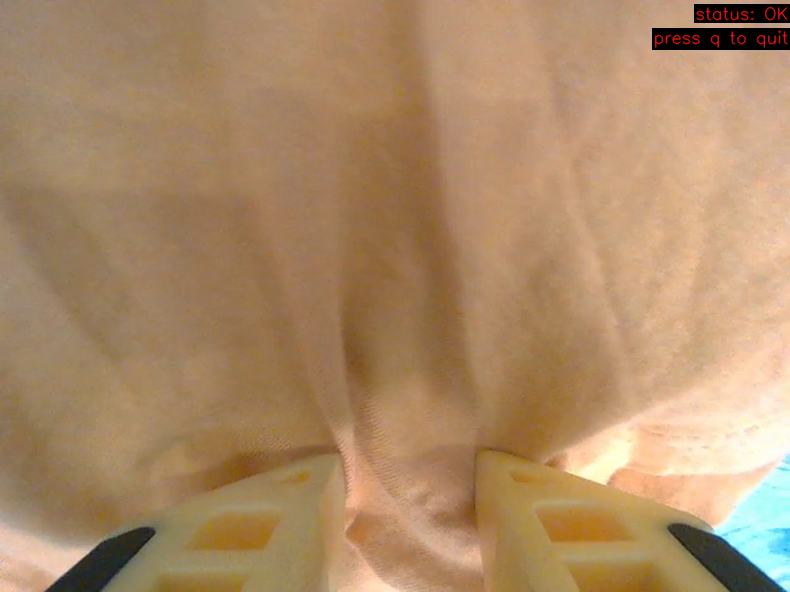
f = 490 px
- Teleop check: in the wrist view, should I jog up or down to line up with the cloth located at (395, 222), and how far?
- up by 48 millimetres
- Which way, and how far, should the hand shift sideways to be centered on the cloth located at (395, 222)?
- left by 2 millimetres
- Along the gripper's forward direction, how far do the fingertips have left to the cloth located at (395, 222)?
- 9 millimetres
